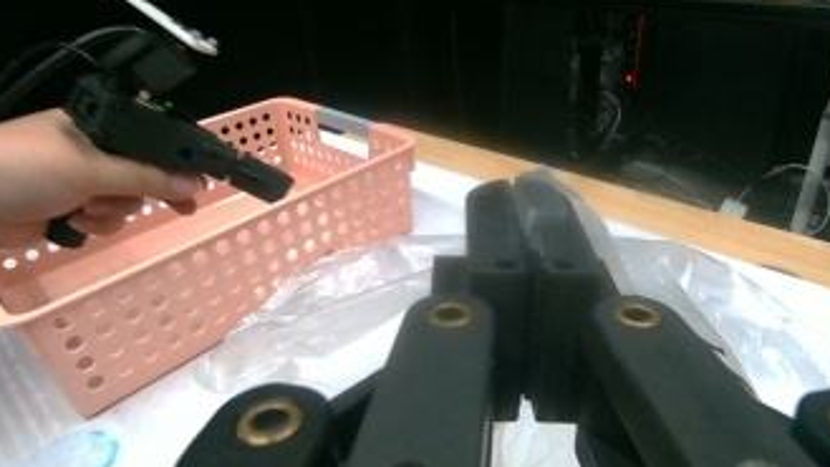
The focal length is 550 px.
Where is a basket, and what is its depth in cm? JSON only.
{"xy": [117, 306], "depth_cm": 30.1}
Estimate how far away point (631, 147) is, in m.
2.126
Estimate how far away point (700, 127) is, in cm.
190.3
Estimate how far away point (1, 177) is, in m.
0.295
